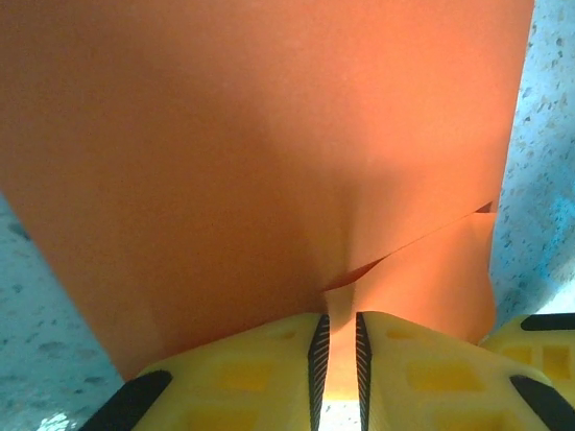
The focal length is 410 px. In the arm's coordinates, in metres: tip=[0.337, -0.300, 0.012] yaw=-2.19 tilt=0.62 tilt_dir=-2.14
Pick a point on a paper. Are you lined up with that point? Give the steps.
Paper: pixel (262, 87)
Where the gripper would land if lowered vertically: (335, 324)
Error right in the picture ~ -0.013 m
Error up in the picture ~ 0.057 m
Picture right, in the arm's axes = (cos(yaw), sin(yaw)) = (cos(-2.19), sin(-2.19)) = (-0.580, -0.814)
Picture up, in the arm's axes = (-sin(yaw), cos(yaw)) = (0.814, -0.580)
Move = error right * picture right + error up * picture up = -0.013 * (-0.580, -0.814) + 0.057 * (0.814, -0.580) = (0.054, -0.022) m
Goal = tip + move = (0.337, -0.300) + (0.054, -0.022) = (0.391, -0.322) m
Length of the move = sqrt(0.054**2 + (-0.022)**2) = 0.058 m
Lined up (within 0.02 m)? 0.058 >= 0.02, so no
